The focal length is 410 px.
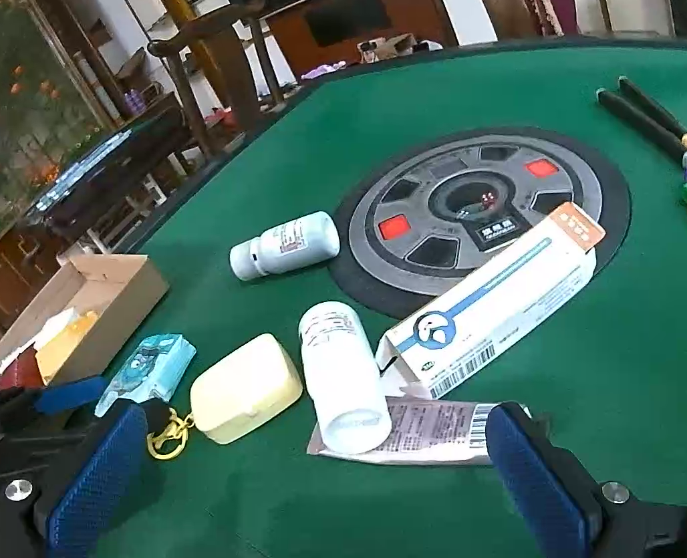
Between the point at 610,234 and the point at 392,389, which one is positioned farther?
the point at 610,234

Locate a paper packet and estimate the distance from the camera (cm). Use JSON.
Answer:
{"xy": [429, 431], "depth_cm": 16.1}

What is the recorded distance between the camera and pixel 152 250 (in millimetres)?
459

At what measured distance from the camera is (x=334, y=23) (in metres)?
2.12

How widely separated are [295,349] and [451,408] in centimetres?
11.3

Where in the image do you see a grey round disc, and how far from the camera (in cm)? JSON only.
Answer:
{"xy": [482, 204], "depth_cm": 27.8}

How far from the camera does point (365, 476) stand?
0.554 feet

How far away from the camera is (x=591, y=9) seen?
1.38 m

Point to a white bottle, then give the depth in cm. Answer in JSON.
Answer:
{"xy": [345, 377], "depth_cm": 16.9}

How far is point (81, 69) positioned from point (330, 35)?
211.6 cm

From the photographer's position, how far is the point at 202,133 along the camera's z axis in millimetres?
803

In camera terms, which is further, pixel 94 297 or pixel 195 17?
pixel 195 17

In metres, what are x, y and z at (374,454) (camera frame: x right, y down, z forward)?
(0.014, 0.076, 0.168)

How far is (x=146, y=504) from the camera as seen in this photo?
0.636ft

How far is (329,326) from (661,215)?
219 mm

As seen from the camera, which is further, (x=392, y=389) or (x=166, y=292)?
(x=166, y=292)

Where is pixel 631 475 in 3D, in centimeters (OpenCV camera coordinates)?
(11.5, 7.6, 11.9)

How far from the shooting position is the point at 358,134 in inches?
18.13

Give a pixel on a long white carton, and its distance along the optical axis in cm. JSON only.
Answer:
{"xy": [496, 304], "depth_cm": 18.3}

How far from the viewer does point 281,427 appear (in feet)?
0.68

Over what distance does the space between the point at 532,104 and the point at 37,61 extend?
3.53 meters
